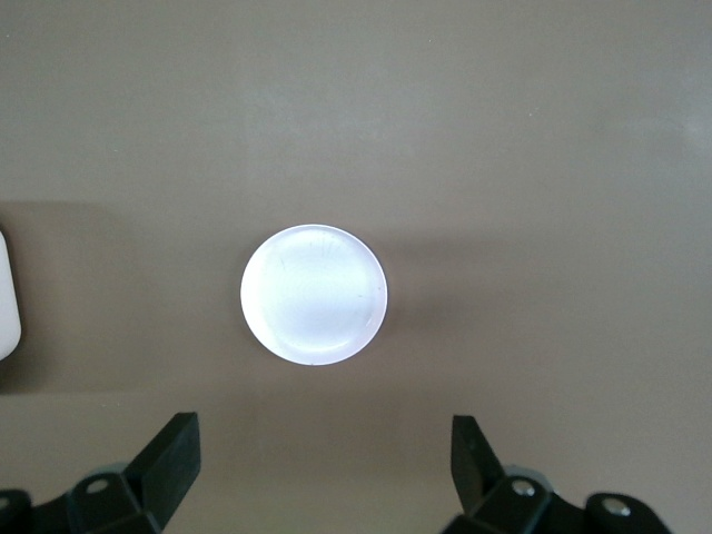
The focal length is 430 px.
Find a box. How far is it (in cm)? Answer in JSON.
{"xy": [7, 295], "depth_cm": 52.6}
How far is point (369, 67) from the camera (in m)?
0.51
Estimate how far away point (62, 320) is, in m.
0.56
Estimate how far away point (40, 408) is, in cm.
58.9
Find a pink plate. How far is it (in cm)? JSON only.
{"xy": [314, 293], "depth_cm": 55.9}
